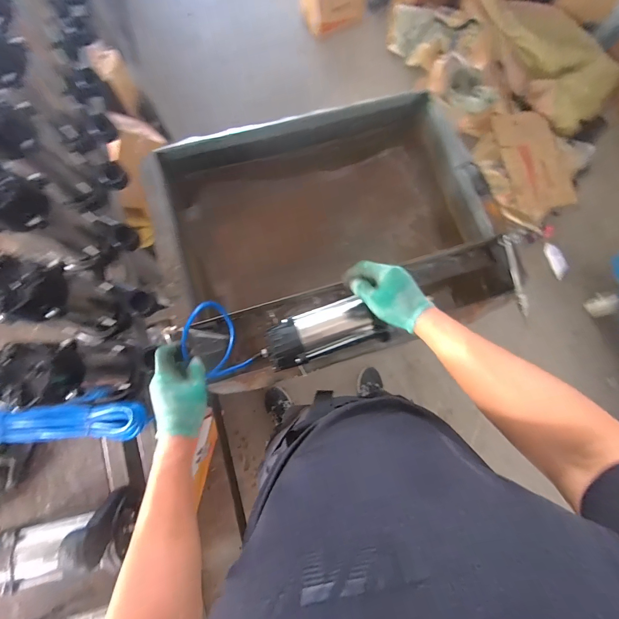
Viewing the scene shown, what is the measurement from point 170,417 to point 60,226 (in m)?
0.444

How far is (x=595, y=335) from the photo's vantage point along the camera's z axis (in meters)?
1.344

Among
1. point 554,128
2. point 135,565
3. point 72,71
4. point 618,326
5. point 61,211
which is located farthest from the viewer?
point 554,128

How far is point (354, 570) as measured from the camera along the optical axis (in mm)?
200

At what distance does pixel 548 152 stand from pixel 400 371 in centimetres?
126.9

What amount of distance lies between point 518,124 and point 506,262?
1.327m

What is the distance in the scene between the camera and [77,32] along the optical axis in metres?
0.729

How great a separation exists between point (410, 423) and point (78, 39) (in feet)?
3.558

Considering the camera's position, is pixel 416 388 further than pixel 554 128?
No

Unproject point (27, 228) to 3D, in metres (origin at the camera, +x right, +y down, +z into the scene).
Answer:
(-0.431, -0.124, 0.475)

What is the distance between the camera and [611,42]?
1.584 m

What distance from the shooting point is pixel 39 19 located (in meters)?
0.678

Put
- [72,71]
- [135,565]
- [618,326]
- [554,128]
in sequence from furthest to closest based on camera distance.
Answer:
[554,128] → [618,326] → [72,71] → [135,565]

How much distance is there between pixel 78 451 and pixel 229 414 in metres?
0.745

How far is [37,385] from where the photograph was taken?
1.331ft

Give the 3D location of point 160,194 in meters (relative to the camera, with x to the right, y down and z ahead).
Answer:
(-0.329, -0.255, 0.687)

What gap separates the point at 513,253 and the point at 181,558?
2.513 feet

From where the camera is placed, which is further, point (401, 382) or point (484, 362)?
point (401, 382)

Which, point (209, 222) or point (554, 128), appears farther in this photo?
point (554, 128)

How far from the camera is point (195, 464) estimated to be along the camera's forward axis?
1108 mm

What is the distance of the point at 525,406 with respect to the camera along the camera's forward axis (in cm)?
35.7

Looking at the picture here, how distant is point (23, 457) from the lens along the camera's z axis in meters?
0.589

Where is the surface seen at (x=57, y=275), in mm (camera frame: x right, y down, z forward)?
(-388, -53, 478)
